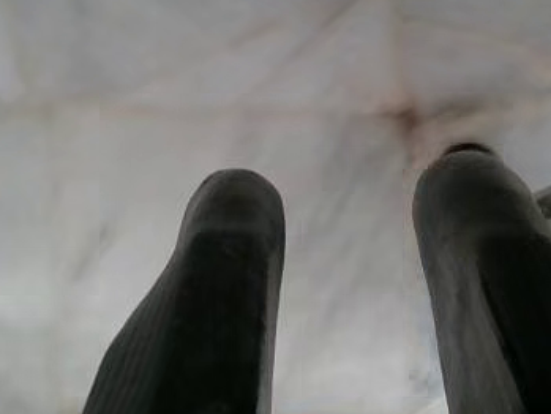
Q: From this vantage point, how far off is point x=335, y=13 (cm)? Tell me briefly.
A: 62.1 centimeters, roughly.
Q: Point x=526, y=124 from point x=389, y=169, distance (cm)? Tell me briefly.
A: Just about 14.2 centimeters.
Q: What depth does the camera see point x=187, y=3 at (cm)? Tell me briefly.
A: Maybe 63.4 centimeters.
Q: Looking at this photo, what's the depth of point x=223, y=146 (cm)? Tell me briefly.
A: 65.0 centimeters.
